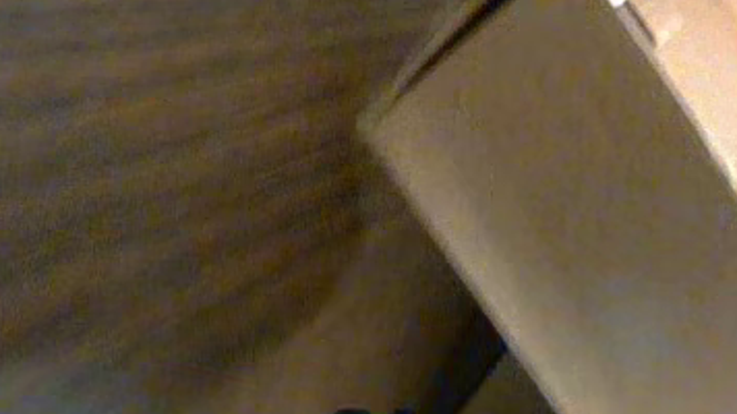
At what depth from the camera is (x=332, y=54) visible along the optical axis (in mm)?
105

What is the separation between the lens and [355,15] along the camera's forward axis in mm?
107

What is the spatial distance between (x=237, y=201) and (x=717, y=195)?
0.061 meters

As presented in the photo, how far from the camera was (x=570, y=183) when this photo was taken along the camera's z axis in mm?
76

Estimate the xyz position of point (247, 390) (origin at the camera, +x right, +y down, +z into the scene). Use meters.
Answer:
(-0.019, 0.029, 0.107)

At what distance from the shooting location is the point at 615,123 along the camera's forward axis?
2.84 inches

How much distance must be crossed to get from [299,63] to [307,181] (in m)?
0.019

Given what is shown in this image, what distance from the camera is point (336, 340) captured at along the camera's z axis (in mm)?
125

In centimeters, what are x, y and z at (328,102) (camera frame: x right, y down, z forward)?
(-0.6, -1.7, 10.7)

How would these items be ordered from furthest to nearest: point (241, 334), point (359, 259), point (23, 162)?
point (359, 259)
point (241, 334)
point (23, 162)

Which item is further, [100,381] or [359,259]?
[359,259]

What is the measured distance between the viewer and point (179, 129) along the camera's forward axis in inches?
3.33

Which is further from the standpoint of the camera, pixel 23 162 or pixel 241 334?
pixel 241 334

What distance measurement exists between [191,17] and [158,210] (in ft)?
0.079

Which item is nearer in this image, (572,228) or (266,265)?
(572,228)

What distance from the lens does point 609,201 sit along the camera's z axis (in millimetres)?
75

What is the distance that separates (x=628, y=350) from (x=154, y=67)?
0.065 m

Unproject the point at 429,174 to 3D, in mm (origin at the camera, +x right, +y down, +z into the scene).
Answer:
(8, -4, 83)

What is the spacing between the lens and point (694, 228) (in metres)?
0.072

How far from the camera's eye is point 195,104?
8.6 cm

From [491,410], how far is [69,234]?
0.442 ft

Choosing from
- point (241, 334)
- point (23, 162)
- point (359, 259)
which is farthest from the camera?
point (359, 259)
